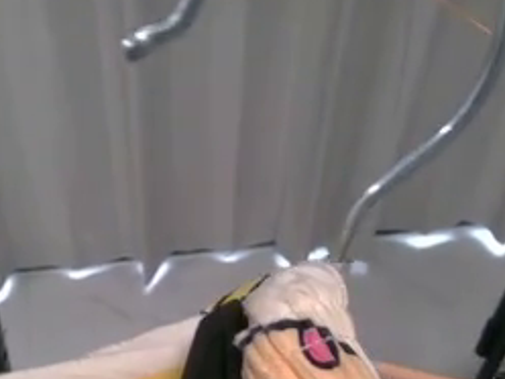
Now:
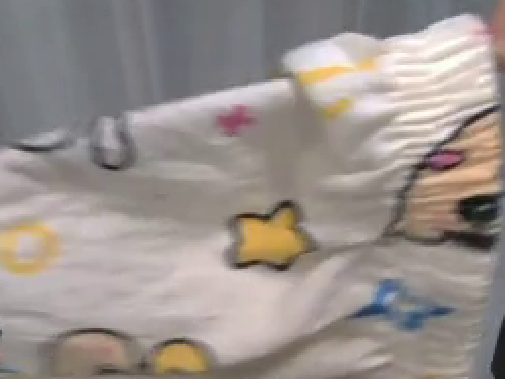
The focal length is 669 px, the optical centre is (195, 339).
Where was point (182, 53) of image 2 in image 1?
[162, 53]
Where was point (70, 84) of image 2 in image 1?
[45, 70]
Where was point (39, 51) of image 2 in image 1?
[17, 34]
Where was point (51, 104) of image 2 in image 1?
[24, 89]
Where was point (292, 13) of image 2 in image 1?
[275, 25]
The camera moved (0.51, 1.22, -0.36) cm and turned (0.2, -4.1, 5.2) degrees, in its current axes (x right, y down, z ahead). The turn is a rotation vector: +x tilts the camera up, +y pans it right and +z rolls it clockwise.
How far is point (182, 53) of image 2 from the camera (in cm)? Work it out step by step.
Same point in image 1: (162, 53)
Lens distortion: small
Corrected for the turn = (162, 53) rotated by (-0.2, 4.1, -5.2) degrees = (184, 58)
Parallax in y = 58 − 53 = 5 px, too small to triangulate
Depth by eye ≈ 135.5 cm
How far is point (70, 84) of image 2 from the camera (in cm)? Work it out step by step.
Same point in image 1: (45, 70)
Lens distortion: small
Corrected for the turn = (45, 70) rotated by (-0.2, 4.1, -5.2) degrees = (72, 89)
Parallax in y = 89 − 84 = 5 px, too small to triangulate
Depth by eye ≈ 135.6 cm
